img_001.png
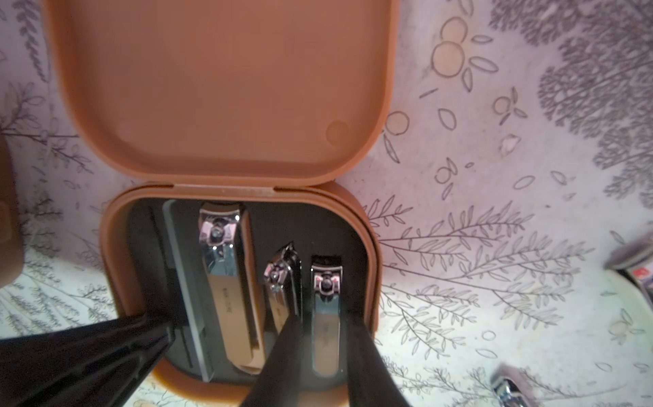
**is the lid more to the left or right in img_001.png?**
Left

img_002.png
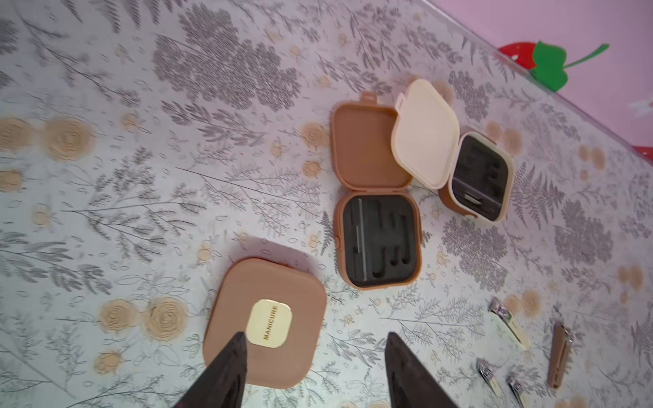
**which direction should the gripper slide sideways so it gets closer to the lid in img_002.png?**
Right

